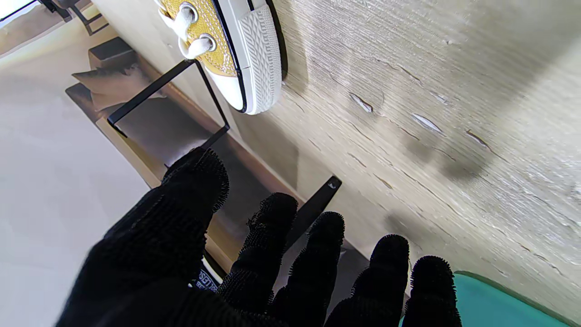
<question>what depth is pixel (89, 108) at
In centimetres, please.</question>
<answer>~64.0 centimetres</answer>
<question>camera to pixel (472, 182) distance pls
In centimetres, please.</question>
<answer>~14.4 centimetres</answer>
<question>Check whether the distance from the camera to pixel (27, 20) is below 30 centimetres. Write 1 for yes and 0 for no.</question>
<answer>0</answer>
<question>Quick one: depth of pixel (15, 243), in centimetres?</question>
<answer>~50.5 centimetres</answer>
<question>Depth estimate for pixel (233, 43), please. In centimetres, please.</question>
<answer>~15.5 centimetres</answer>
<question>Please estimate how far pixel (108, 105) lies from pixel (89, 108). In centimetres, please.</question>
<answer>~4.6 centimetres</answer>
